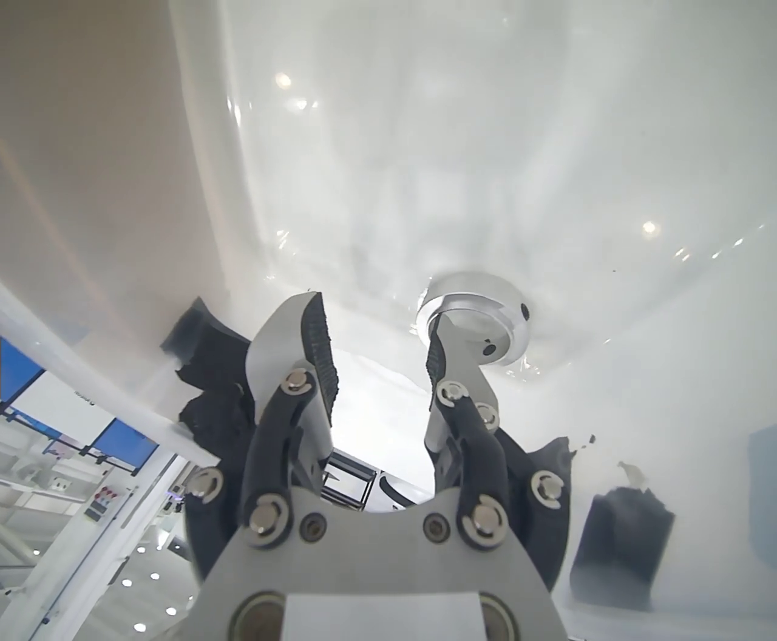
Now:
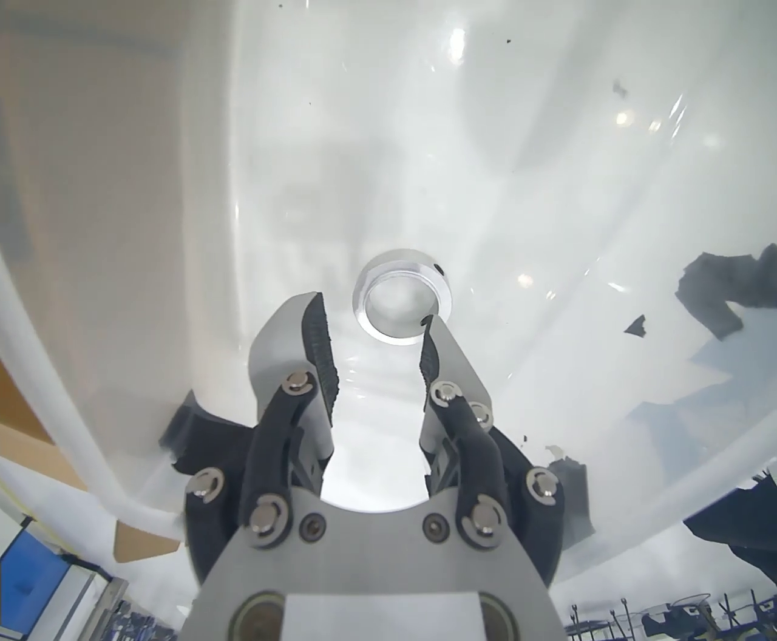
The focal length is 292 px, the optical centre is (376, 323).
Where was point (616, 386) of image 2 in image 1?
out of view
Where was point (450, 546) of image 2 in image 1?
on the gripper
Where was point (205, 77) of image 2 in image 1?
out of view
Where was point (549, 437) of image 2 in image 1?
[630, 452]
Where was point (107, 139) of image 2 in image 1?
out of view
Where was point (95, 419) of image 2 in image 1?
[83, 315]
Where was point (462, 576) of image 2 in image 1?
on the gripper
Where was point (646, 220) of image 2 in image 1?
out of view
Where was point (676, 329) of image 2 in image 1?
out of view
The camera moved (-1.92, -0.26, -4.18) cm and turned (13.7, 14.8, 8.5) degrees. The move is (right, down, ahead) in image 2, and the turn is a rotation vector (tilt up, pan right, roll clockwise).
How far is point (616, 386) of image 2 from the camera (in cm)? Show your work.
Same point in image 1: out of view, so can't triangulate
Estimated depth ~ 11.2 cm
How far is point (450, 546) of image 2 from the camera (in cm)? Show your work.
Same point in image 1: it moves with the camera, so can't triangulate
Estimated depth ~ 5.5 cm
